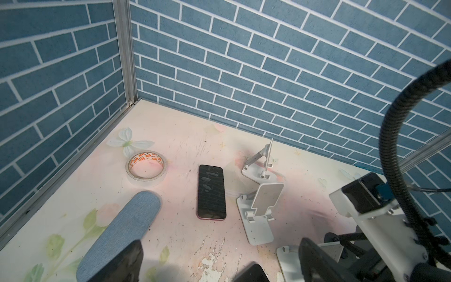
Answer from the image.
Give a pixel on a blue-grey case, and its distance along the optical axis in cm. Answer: (122, 232), 28.0 cm
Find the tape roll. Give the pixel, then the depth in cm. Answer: (146, 168), 41.4 cm
